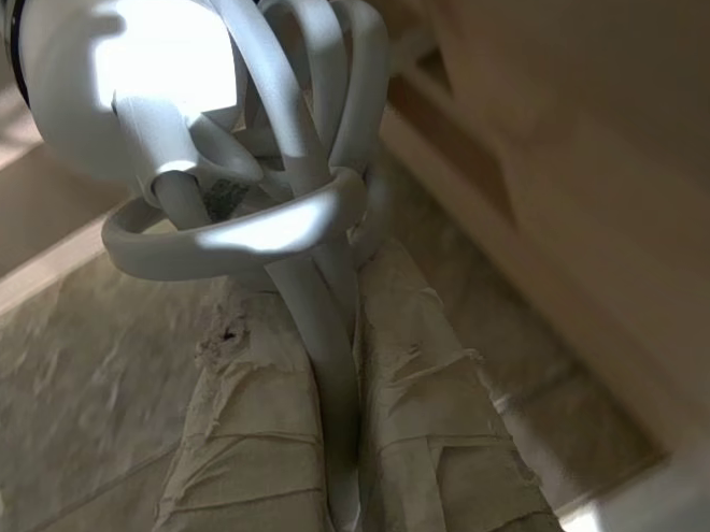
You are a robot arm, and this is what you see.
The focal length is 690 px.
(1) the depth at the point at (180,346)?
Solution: 0.462 meters
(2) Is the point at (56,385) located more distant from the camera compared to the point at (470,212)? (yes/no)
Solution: yes
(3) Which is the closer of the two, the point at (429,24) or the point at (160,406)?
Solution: the point at (429,24)
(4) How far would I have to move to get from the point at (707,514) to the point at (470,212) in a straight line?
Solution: 0.178 meters
